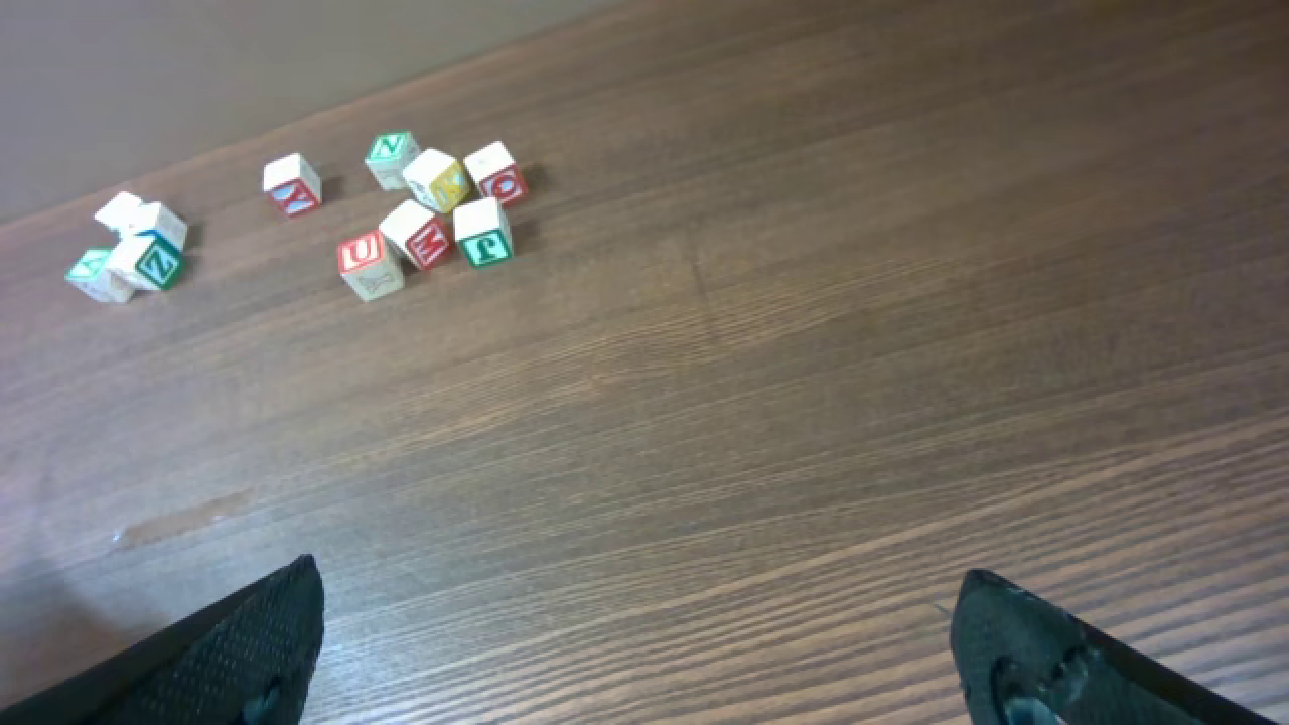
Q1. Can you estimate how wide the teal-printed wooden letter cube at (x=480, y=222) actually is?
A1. That'd be about 35 millimeters.

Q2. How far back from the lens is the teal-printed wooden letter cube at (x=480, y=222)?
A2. 425 millimeters or so.

